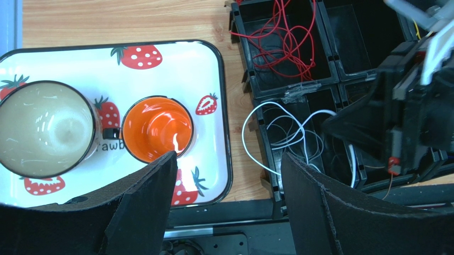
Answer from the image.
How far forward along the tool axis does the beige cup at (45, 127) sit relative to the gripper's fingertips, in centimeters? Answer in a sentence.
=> The axial distance from the jaws to the beige cup at (45, 127) is 13.5 centimeters.
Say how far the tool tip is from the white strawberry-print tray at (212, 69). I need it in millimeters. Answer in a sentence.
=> The distance from the fingertips to the white strawberry-print tray at (212, 69) is 263 millimeters.
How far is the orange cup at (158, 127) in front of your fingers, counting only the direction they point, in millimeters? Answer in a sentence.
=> In the gripper's forward direction, the gap from the tips to the orange cup at (158, 127) measures 152 millimeters.
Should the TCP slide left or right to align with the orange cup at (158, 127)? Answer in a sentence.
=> The orange cup at (158, 127) is positioned to the gripper's left.
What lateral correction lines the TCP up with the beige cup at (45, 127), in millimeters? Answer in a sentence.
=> The left/right gap between the gripper fingers and the beige cup at (45, 127) measures 274 millimeters left.
